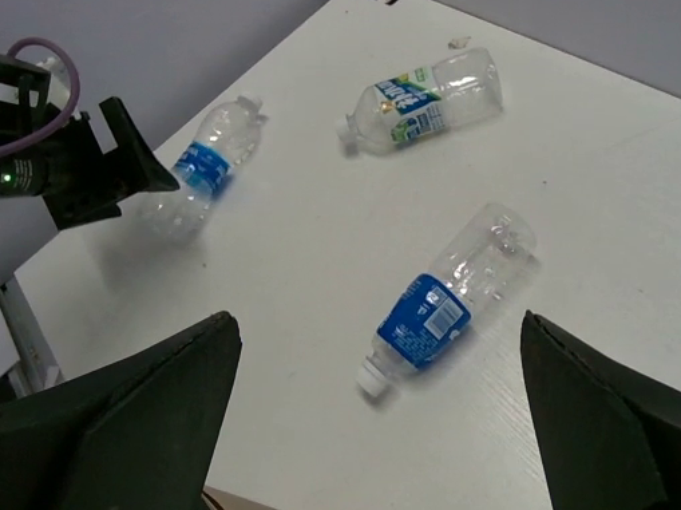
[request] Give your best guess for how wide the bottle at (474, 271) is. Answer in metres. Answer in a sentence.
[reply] I'd estimate 0.061 metres.
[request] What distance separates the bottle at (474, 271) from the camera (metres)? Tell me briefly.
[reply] Close to 0.529 metres.
